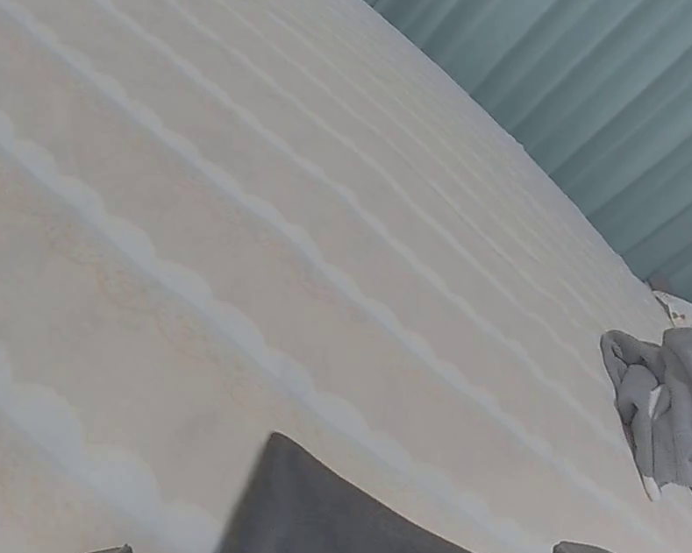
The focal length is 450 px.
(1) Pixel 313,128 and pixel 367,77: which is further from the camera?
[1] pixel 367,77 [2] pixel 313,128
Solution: 1
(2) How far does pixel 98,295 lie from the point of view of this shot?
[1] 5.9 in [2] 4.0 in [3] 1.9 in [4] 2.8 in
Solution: 1
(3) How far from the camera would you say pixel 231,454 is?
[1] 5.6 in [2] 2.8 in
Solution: 1
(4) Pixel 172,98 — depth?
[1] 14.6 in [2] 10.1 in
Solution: 2
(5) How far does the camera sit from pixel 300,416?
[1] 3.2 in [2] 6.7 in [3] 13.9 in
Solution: 2
